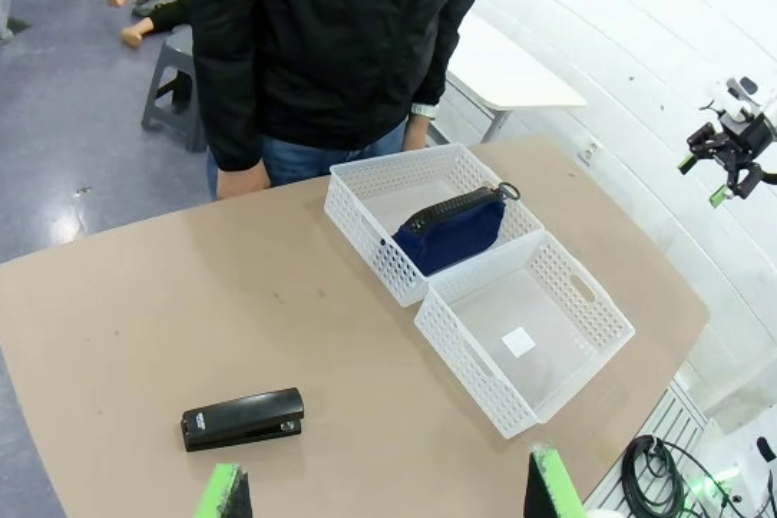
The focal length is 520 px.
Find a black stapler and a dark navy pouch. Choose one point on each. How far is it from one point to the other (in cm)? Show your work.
Black stapler: at (242, 416), depth ≈ 46.5 cm
Dark navy pouch: at (455, 228), depth ≈ 70.4 cm
Gap in the image plane ≈ 32.2 cm
Depth gap = 70.4 - 46.5 = 23.9 cm
Straight-line distance = √(gap in the image plane² + depth gap²) = √(32.2² + 23.9²) = 40.1 cm
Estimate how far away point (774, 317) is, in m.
1.54
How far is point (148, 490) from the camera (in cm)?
43.4
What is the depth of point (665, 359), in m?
0.84
